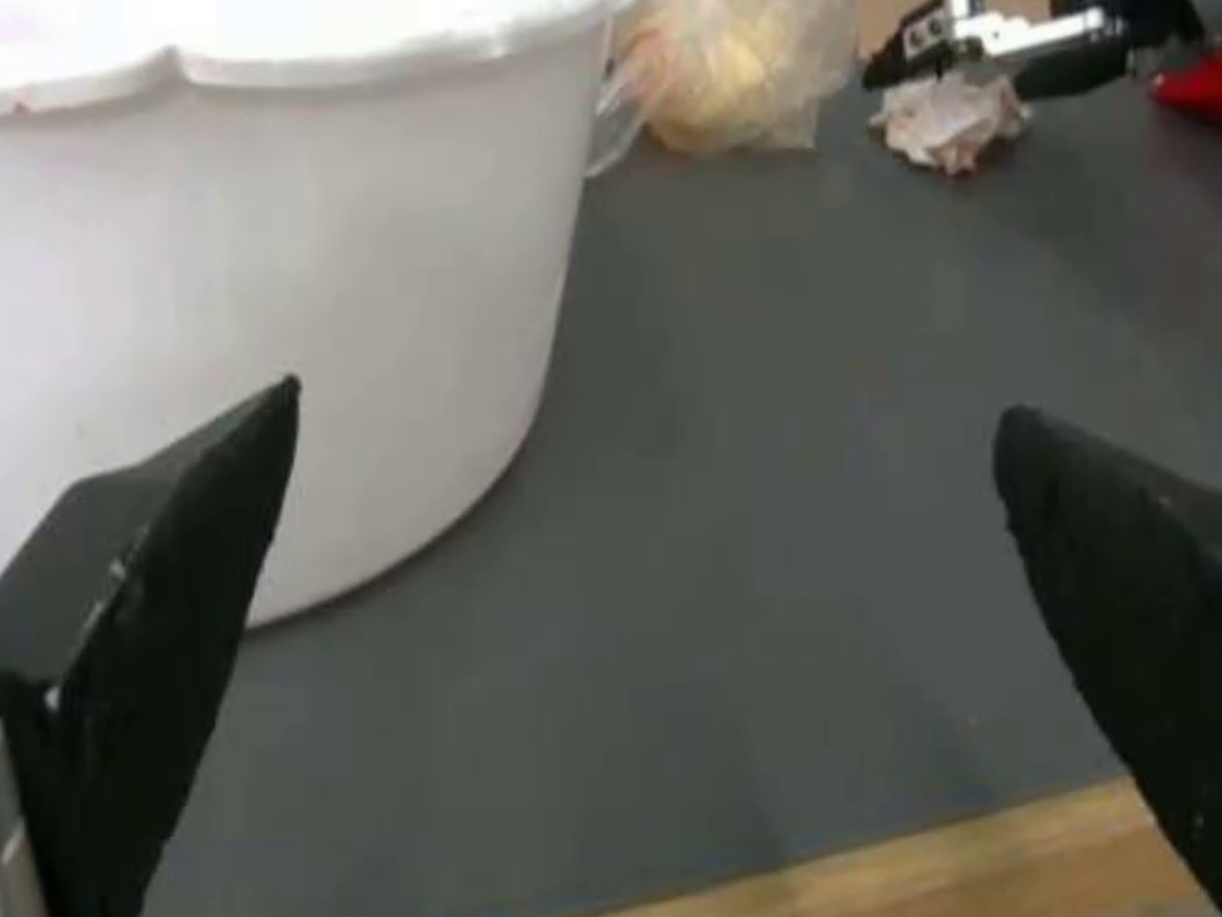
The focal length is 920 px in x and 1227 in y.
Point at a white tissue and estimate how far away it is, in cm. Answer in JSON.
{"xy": [940, 120], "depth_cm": 42.3}
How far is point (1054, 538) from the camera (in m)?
0.116
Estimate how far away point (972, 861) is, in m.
0.163
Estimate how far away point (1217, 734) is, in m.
0.090
